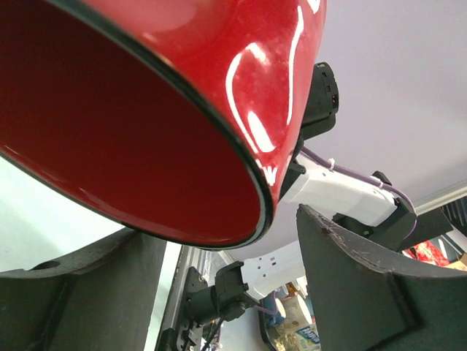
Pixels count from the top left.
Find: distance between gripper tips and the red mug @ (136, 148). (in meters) Approximately 0.059 meters.
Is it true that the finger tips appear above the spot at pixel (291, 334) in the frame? Yes.
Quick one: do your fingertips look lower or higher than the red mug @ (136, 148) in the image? Lower.
